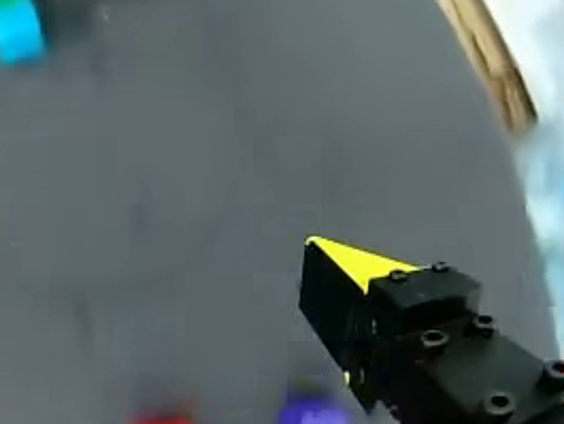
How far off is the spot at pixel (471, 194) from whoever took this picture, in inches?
I'd estimate 12.8 in.
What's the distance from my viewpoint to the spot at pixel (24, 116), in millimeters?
The spot at pixel (24, 116) sits about 225 mm away.
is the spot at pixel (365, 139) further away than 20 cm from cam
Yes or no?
Yes
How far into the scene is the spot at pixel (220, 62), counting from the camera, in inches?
The depth is 10.8 in.
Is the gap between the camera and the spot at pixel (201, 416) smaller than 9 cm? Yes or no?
No
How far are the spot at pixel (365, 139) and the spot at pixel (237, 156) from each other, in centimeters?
Around 9.1 cm.
